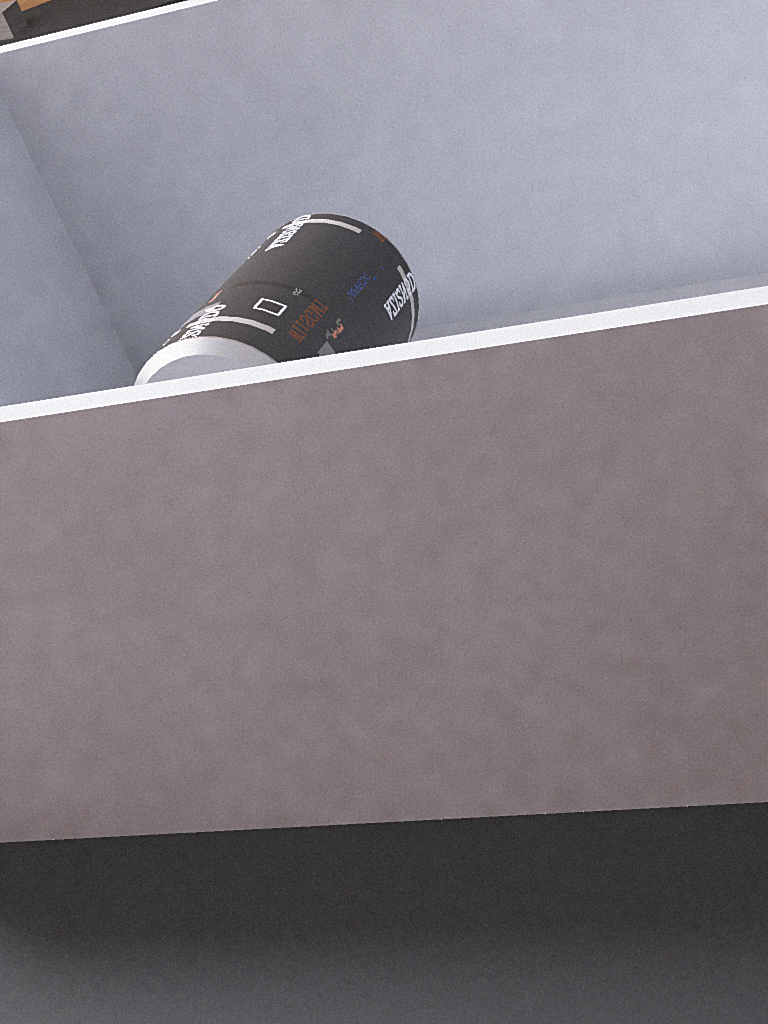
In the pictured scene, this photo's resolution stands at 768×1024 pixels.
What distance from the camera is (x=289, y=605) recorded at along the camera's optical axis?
519mm

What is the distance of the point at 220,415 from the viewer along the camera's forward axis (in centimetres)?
47.9

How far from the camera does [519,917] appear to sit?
52.4 centimetres

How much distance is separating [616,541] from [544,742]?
0.274 feet

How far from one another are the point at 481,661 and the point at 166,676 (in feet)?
0.33

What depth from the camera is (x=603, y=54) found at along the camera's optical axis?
703 millimetres

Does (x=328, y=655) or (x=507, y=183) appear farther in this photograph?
(x=507, y=183)

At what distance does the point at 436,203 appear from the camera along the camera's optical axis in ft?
2.50

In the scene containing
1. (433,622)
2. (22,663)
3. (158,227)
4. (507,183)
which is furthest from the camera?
(158,227)

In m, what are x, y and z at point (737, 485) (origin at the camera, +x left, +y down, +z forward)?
(-0.090, -0.007, 0.456)

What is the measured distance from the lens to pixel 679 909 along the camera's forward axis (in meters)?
0.51

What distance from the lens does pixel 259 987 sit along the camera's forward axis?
535mm

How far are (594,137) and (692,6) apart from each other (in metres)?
0.07

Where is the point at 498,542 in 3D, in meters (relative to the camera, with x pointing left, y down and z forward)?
(-0.031, 0.008, 0.486)

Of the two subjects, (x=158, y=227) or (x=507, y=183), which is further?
(x=158, y=227)

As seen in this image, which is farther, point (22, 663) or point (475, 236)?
point (475, 236)

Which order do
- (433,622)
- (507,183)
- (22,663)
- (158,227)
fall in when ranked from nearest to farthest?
(433,622), (22,663), (507,183), (158,227)

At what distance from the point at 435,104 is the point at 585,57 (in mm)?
65

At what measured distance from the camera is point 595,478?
0.47 meters

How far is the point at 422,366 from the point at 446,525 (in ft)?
0.17

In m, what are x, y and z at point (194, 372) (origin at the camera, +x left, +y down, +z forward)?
(0.060, -0.044, 0.568)

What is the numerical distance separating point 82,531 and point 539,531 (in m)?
0.13

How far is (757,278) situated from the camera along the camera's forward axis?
2.454 feet
